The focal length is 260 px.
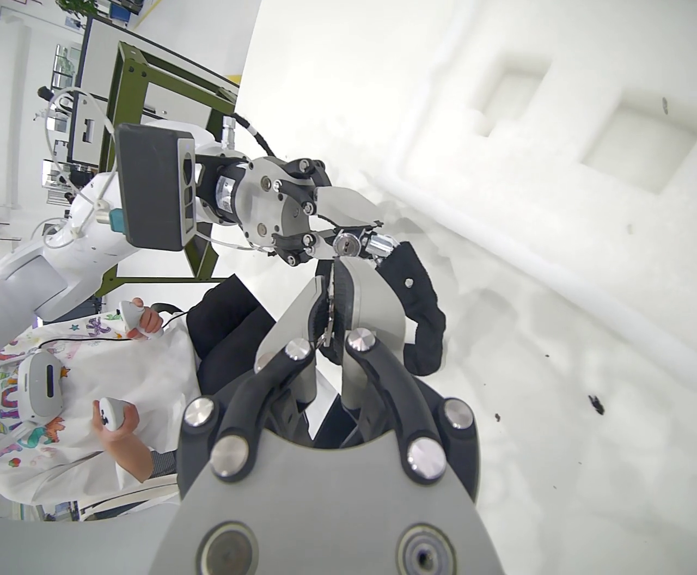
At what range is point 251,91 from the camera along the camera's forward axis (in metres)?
0.48

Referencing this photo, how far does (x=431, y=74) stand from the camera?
20.8cm

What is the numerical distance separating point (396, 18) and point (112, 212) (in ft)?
1.11

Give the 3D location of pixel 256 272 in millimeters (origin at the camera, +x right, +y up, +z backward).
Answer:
(-155, 13, -488)

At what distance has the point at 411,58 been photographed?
0.26m

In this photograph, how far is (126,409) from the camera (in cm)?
58.1

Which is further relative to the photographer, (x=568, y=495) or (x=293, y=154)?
(x=293, y=154)

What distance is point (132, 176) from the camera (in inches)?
5.27

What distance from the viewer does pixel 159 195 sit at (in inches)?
5.53

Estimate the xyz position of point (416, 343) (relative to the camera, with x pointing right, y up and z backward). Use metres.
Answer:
(0.074, -0.061, -0.245)

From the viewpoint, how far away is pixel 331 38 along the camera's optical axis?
0.33m

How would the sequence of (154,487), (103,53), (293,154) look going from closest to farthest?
(293,154), (154,487), (103,53)

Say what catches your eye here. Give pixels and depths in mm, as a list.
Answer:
- keyhole [346, 246]: 186 mm

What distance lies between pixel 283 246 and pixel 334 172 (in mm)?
174

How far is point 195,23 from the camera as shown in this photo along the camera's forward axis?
2.15 m

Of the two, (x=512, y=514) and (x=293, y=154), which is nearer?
(x=512, y=514)

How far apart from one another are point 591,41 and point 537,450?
301 mm

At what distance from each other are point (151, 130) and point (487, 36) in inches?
9.56
